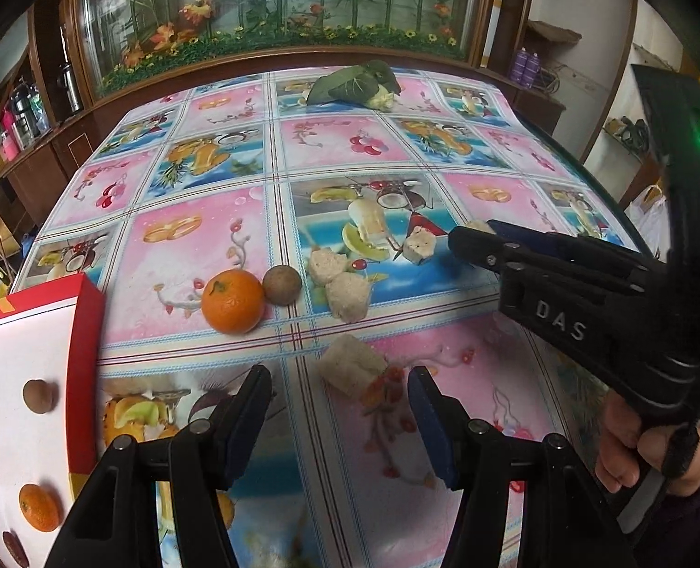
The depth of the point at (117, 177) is 0.237 m.
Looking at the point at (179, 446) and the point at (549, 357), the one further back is the point at (549, 357).
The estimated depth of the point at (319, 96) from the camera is 0.341 m.
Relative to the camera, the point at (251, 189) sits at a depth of 0.221 m.
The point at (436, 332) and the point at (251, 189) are 0.183 m apart.
